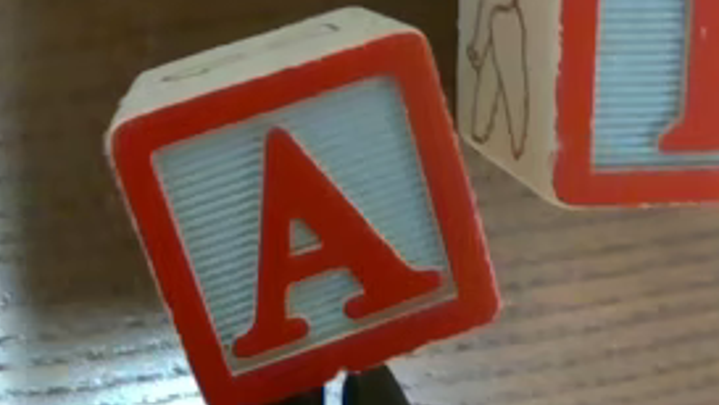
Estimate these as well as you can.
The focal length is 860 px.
The spot at pixel column 427, row 11 and the spot at pixel column 325, row 130: which one is nearer to the camera? -> the spot at pixel column 325, row 130
Is the spot at pixel column 470, row 274 more than 4cm from where the picture was taken? -> yes
Distance of the spot at pixel column 417, row 164 relative to the spot at pixel column 325, row 130 in centimetres? -> 0.9cm
depth of the spot at pixel column 686, row 156
In centimetres, please. -> 8.2cm
The spot at pixel column 427, row 11 and the spot at pixel column 686, row 156: distance in centimetres? -> 3.7cm
Camera distance of the spot at pixel column 348, row 290 in centimetres? -> 8.0cm
Find the depth of the spot at pixel column 388, row 145. In centimetres, please. -> 7.7cm
From the camera's point of view, is the spot at pixel column 417, row 164 more than 10cm away? -> no
